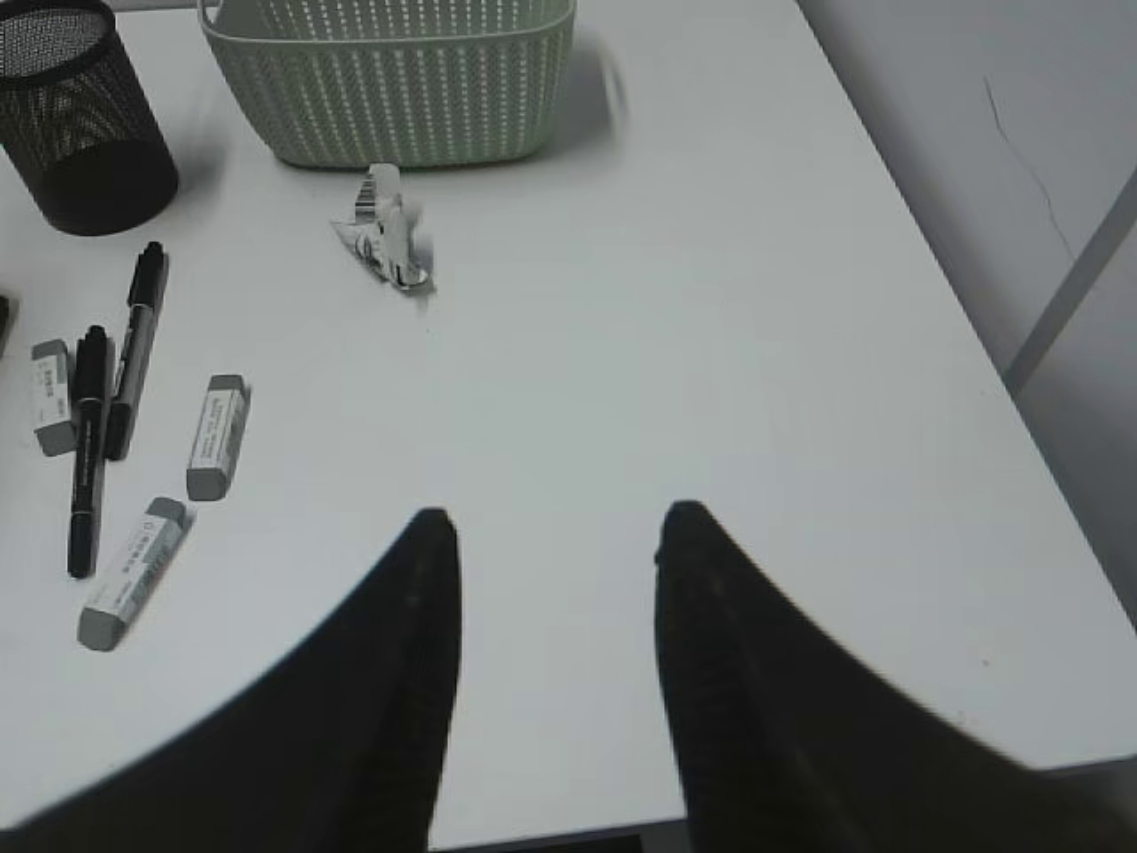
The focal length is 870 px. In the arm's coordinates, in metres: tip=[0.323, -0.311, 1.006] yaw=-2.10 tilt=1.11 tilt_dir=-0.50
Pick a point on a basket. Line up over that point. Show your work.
Basket: pixel (393, 80)
Going straight down, the gripper lands: below the picture
Gap right in the picture ≈ -0.088 m
Gap up in the picture ≈ 0.353 m
Picture right, in the arm's axes = (cos(yaw), sin(yaw)) = (cos(-2.10), sin(-2.10)) = (-0.505, -0.863)
Picture up, in the arm's axes = (-sin(yaw), cos(yaw)) = (0.863, -0.505)
Move = gap right × picture right + gap up × picture up = -0.088 × (-0.505, -0.863) + 0.353 × (0.863, -0.505) = (0.349, -0.102) m
Goal = tip + move = (0.323, -0.311) + (0.349, -0.102) = (0.672, -0.413) m
Distance to move = √(0.349² + (-0.102)²) = 0.364 m
Lined up to begin with (within 0.02 m)? 0.364 ≥ 0.02, so no
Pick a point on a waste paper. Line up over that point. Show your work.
Waste paper: pixel (393, 240)
Going straight down, the gripper lands: below the picture
Gap right in the picture ≈ -0.090 m
Gap up in the picture ≈ 0.283 m
Picture right, in the arm's axes = (cos(yaw), sin(yaw)) = (cos(-2.10), sin(-2.10)) = (-0.505, -0.863)
Picture up, in the arm's axes = (-sin(yaw), cos(yaw)) = (0.863, -0.505)
Move = gap right × picture right + gap up × picture up = -0.090 × (-0.505, -0.863) + 0.283 × (0.863, -0.505) = (0.290, -0.065) m
Goal = tip + move = (0.323, -0.311) + (0.290, -0.065) = (0.613, -0.376) m
Distance to move = √(0.290² + (-0.065)²) = 0.297 m
Lined up to begin with (within 0.02 m)? 0.297 ≥ 0.02, so no
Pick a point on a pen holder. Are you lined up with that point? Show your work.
Pen holder: pixel (80, 116)
Going straight down, the gripper lands: below the picture
Gap right in the picture ≈ -0.235 m
Gap up in the picture ≈ 0.320 m
Picture right, in the arm's axes = (cos(yaw), sin(yaw)) = (cos(-2.10), sin(-2.10)) = (-0.505, -0.863)
Picture up, in the arm's axes = (-sin(yaw), cos(yaw)) = (0.863, -0.505)
Move = gap right × picture right + gap up × picture up = -0.235 × (-0.505, -0.863) + 0.320 × (0.863, -0.505) = (0.395, 0.041) m
Goal = tip + move = (0.323, -0.311) + (0.395, 0.041) = (0.718, -0.270) m
Distance to move = √(0.395² + 0.041²) = 0.397 m
Lined up (within 0.02 m)? 0.397 ≥ 0.02, so no
